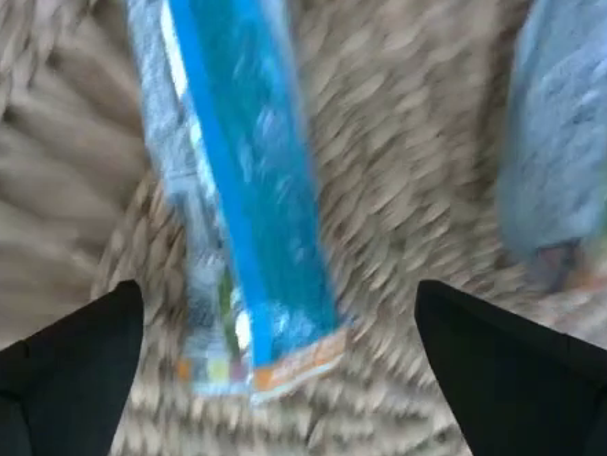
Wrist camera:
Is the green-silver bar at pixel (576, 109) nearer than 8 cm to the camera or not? no
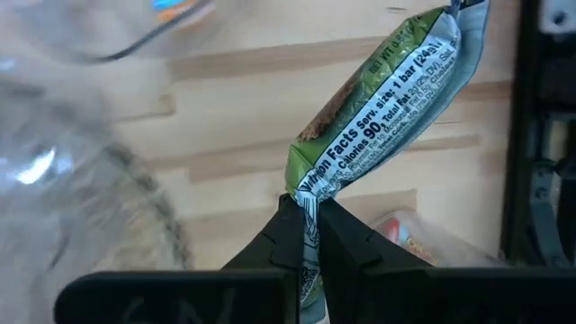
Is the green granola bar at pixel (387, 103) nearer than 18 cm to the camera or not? yes
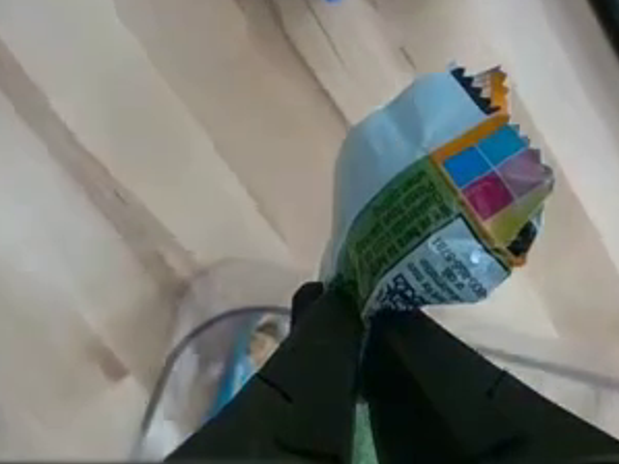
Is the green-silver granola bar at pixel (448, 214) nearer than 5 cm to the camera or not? no
